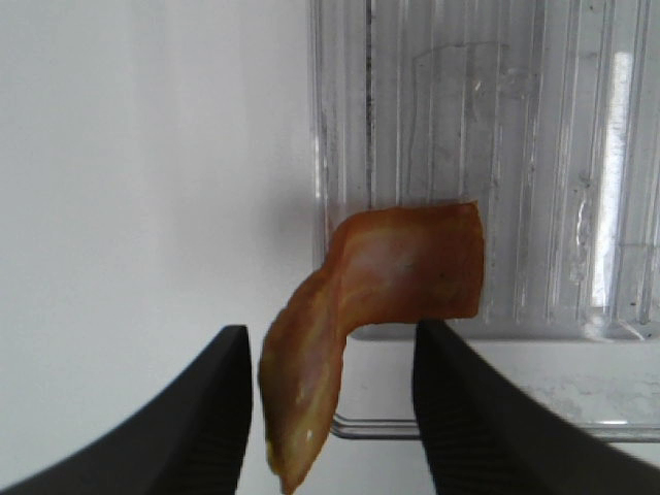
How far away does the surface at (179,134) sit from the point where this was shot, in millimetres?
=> 180 mm
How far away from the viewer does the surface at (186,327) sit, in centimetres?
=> 19.5 cm
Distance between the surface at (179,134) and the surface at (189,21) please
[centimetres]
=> 3.8 cm
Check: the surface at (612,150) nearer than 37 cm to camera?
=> yes
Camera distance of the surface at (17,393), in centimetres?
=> 20.3 cm
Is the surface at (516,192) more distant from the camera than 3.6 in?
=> yes
